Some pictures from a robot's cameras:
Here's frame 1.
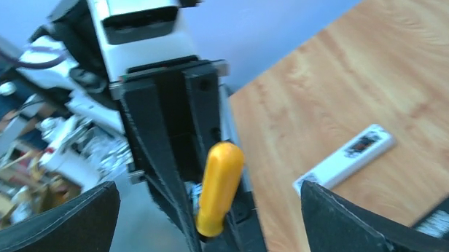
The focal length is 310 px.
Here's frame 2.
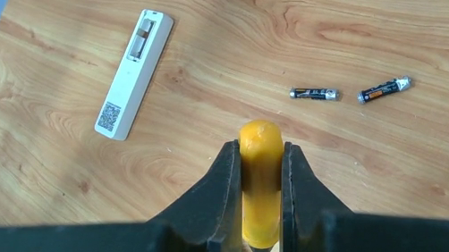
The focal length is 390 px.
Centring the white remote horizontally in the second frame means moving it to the right.
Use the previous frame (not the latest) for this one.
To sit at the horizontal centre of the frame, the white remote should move left.
